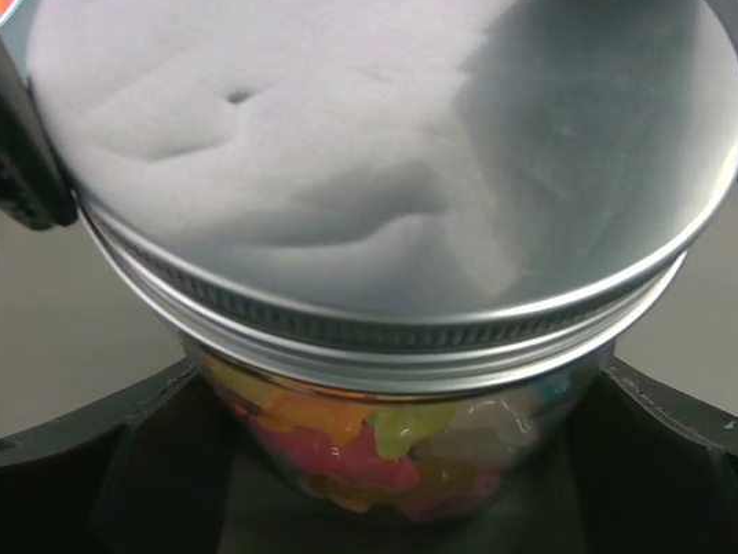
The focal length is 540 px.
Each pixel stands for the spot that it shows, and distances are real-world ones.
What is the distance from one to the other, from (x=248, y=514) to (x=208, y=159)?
10.5 cm

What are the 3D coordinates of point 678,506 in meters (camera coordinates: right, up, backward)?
(0.046, -0.034, -0.077)

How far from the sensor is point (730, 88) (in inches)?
2.36

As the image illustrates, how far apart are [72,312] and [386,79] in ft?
0.479

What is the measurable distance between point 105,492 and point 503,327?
6.4 centimetres

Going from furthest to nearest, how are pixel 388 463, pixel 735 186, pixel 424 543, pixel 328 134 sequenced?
pixel 735 186 > pixel 424 543 > pixel 388 463 > pixel 328 134

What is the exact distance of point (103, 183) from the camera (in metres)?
0.052

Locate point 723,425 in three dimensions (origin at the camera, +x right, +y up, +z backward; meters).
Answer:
(0.055, -0.023, -0.080)

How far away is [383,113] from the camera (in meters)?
0.056

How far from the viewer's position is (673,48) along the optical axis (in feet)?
0.204

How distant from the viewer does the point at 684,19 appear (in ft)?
0.213

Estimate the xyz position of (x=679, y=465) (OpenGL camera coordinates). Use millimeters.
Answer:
(46, -28, -77)

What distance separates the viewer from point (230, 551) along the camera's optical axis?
12.7 cm

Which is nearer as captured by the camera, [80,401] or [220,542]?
[220,542]

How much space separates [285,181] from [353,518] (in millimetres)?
101

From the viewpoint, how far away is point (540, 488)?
13.0 cm

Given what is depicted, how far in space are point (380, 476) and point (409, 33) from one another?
7.0 centimetres

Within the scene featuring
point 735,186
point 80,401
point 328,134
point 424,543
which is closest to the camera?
point 328,134

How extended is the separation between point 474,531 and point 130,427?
0.272 feet

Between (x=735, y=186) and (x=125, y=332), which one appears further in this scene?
(x=735, y=186)

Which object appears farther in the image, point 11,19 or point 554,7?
point 11,19

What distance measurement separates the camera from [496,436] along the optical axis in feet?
0.286

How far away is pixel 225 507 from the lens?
0.130 m
